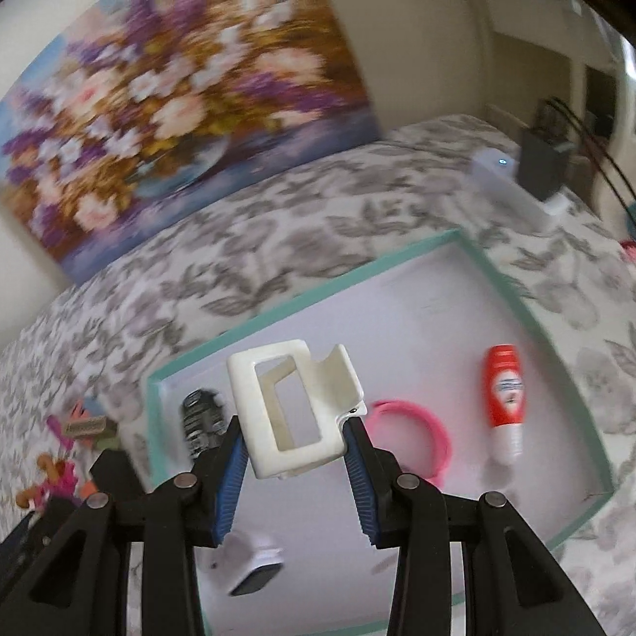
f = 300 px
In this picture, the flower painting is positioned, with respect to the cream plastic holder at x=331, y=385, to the left.
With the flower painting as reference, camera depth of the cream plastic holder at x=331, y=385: closer.
